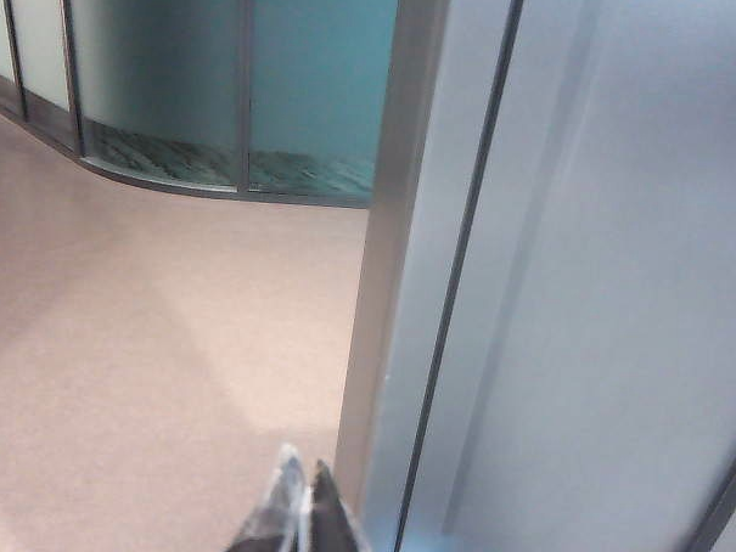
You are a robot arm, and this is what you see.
Would you need to slide right to line up with the grey metal post at (382, 274)? yes
90 millimeters forward along the gripper axis — would that still leave it short of the grey metal post at (382, 274)? yes
